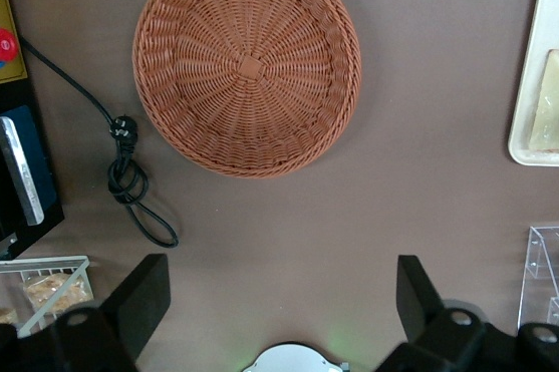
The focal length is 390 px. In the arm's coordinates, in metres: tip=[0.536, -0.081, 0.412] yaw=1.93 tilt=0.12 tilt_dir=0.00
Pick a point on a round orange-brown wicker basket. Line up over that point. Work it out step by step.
Round orange-brown wicker basket: pixel (248, 58)
Going straight down, the gripper lands at: (316, 95)
Error right in the picture ≈ -0.092 m
Error up in the picture ≈ 0.052 m
Picture right, in the arm's axes = (cos(yaw), sin(yaw)) = (cos(1.93), sin(1.93)) = (-0.352, 0.936)
Picture up, in the arm's axes = (-sin(yaw), cos(yaw)) = (-0.936, -0.352)
Move = error right × picture right + error up × picture up = -0.092 × (-0.352, 0.936) + 0.052 × (-0.936, -0.352) = (-0.016, -0.104) m
Goal = tip + move = (0.536, -0.081) + (-0.016, -0.104) = (0.520, -0.185) m
Length of the move = √((-0.016)² + (-0.104)²) = 0.105 m
Lined up already (within 0.02 m)? 0.105 ≥ 0.02, so no
